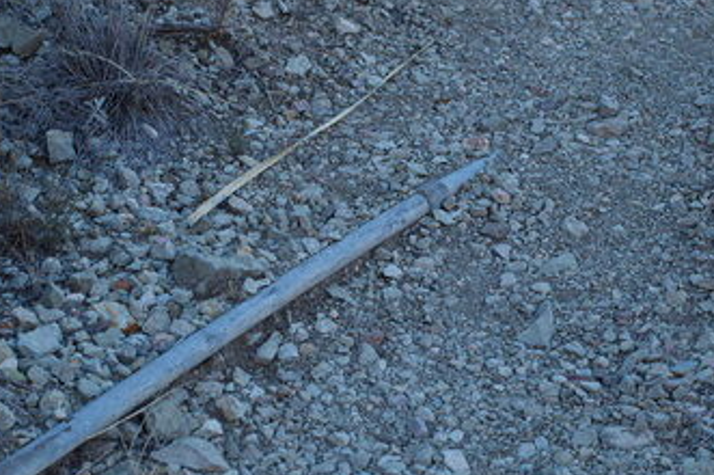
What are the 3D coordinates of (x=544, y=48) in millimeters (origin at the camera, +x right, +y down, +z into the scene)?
(618, -621, 4702)

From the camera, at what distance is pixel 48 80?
13.0ft

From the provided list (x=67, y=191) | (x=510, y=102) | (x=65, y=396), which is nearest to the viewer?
(x=65, y=396)

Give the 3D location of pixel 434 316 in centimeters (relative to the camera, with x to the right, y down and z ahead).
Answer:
(20, 21, 362)

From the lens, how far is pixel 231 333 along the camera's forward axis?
330 cm

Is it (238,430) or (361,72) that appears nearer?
(238,430)

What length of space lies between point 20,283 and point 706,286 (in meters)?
1.78

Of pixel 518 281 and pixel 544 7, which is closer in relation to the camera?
pixel 518 281

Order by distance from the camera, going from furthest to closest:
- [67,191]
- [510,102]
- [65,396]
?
[510,102] → [67,191] → [65,396]

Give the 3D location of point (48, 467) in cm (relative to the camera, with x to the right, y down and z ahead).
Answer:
(-66, 49, 294)

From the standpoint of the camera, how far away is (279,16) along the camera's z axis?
4.57 metres

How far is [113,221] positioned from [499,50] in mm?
1607

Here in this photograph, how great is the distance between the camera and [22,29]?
13.4ft

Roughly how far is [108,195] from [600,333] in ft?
4.45

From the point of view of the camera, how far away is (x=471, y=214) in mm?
3976

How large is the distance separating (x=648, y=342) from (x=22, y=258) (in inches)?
63.2

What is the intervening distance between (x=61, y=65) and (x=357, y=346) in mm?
1256

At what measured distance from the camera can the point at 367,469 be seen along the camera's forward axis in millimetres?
3144

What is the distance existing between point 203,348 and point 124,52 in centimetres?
115

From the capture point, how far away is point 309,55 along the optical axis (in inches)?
176

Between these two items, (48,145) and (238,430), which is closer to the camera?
(238,430)

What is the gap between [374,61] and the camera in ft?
14.9

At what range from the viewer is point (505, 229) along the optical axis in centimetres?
394
